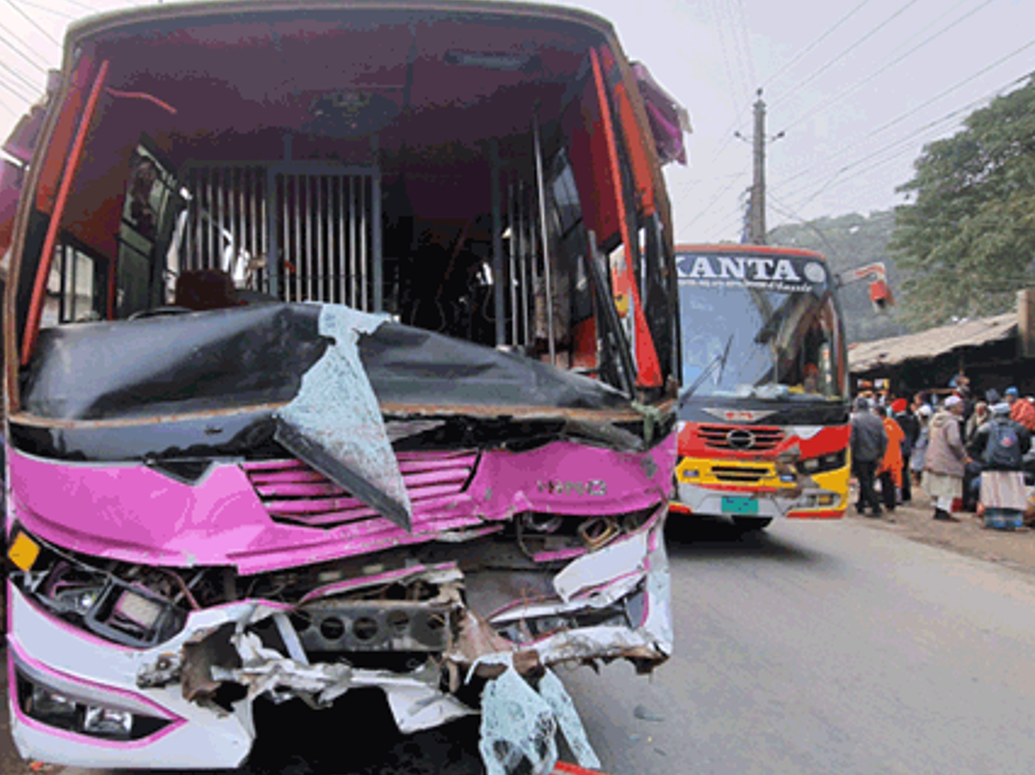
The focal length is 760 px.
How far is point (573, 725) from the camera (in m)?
2.566
